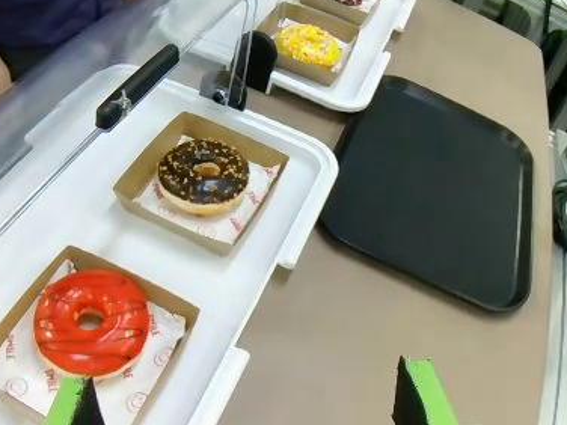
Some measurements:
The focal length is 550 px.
Question: Left or right: which way does the white display tray at [74, 210] travel to reach the yellow sprinkled donut at [305, 42] in this shot?
Answer: right

Question: Destination is the yellow sprinkled donut at [305, 42]. Moving the red donut at [104, 299] there: closer to the camera or farther from the camera?
Answer: farther

Question: To bring the yellow sprinkled donut at [305, 42] to the red donut at [104, 299], should the robot move it toward the left or the right side of the image?
Answer: left

Question: Horizontally, relative to the yellow sprinkled donut at [305, 42], is the chocolate crumb donut at [202, 175] left or right in the picture?
Answer: left

Question: The white display tray at [74, 210] is the goal: which vertical direction on screen gets the yellow sprinkled donut at [305, 42] there?
Answer: down

Question: Is the measured width of the chocolate crumb donut at [202, 175] below 8.3 inches? Write 1 for yes and 0 for no.
Answer: 1

Question: If someone slid the white display tray at [74, 210] over to the red donut at [104, 299], would it travel up or down in the frame?
Answer: down

Question: is the red donut at [104, 299] down or up from the chocolate crumb donut at [202, 175] in the photo? one word answer
Answer: down

